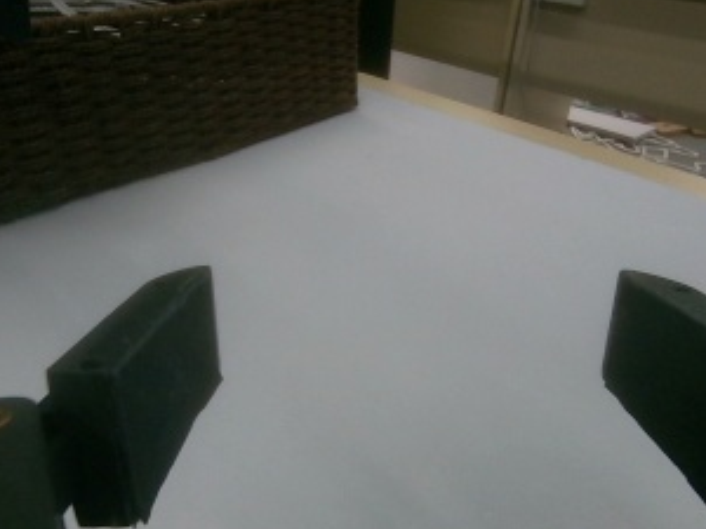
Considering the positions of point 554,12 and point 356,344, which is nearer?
point 356,344

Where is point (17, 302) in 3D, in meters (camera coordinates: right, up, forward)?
(-0.188, -0.021, 0.289)

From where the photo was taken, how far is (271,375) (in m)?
0.247

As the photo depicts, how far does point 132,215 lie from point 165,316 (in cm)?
31.7

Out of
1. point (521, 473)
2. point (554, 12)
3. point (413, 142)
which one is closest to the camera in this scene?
point (521, 473)

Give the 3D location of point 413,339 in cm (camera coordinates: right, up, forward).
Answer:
(3.1, -3.9, 26.8)

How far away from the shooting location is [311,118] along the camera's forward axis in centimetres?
50.6

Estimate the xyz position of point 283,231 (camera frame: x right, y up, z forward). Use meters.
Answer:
(-0.047, 0.023, 0.350)

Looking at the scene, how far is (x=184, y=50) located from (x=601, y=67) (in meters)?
1.534

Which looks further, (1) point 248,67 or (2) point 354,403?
(1) point 248,67

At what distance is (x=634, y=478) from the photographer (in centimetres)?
20.5

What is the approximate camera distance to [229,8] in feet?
1.306

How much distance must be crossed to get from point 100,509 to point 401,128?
473 millimetres

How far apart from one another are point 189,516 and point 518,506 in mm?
124

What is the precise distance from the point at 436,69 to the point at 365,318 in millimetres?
1990

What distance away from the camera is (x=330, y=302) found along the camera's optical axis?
0.292 m

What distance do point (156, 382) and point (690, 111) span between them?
5.735 ft

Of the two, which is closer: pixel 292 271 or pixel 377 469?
pixel 377 469

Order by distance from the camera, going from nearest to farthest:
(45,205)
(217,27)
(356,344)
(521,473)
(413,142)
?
1. (521,473)
2. (356,344)
3. (45,205)
4. (217,27)
5. (413,142)

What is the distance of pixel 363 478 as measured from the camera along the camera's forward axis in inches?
8.04

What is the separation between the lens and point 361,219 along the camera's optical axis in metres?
0.365

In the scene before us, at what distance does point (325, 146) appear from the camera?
46.7cm

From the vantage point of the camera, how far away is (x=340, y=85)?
1.688 ft
